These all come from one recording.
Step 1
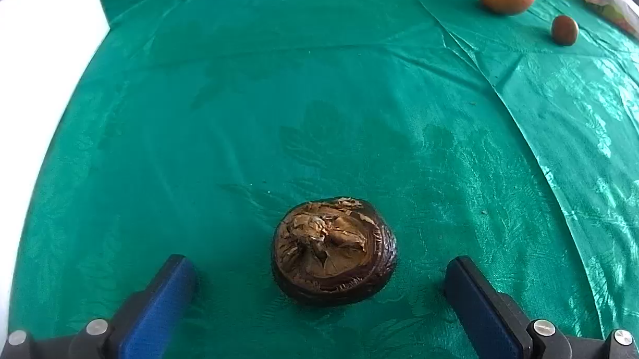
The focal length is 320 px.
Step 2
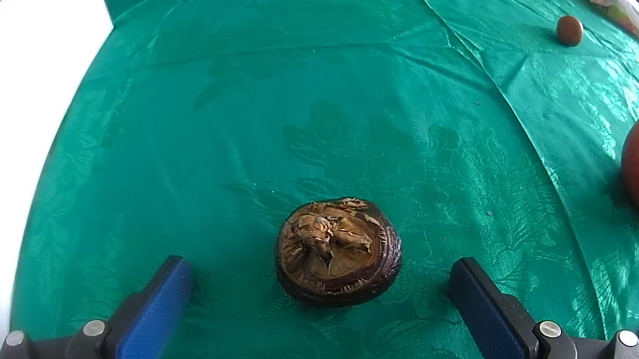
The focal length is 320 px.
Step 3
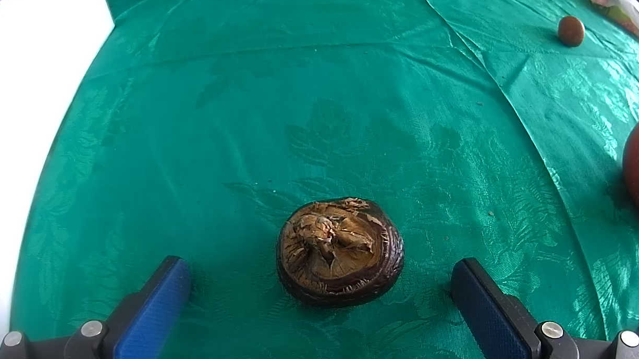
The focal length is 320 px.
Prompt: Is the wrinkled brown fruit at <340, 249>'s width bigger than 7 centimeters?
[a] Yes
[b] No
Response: [b]

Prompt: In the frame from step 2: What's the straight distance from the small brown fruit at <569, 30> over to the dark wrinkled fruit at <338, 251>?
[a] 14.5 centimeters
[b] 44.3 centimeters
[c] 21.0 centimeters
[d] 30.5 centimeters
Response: [d]

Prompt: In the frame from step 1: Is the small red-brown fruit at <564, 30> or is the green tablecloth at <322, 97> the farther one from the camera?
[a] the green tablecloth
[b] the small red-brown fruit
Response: [b]

